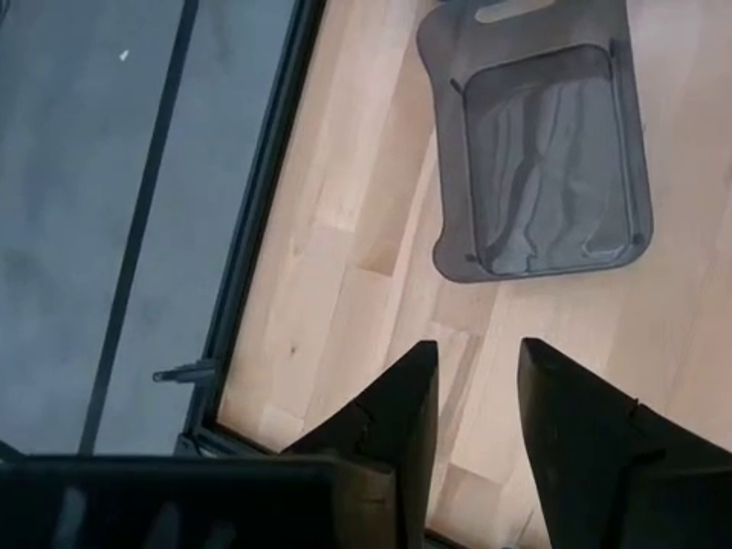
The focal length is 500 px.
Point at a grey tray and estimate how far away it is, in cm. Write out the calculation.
Position in the image: (541, 153)
Edges: (438, 143), (641, 128)
Size in pixels = sqrt((641 - 438)**2 + (143 - 128)**2) = 204 px
Physical size ~ 14.8 cm
Depth = focal length * physical size / size in pixels = 500 * 14.8 / 204 = 36.3 cm
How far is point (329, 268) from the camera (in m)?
0.461
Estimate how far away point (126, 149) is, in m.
1.864
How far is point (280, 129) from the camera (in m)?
0.483
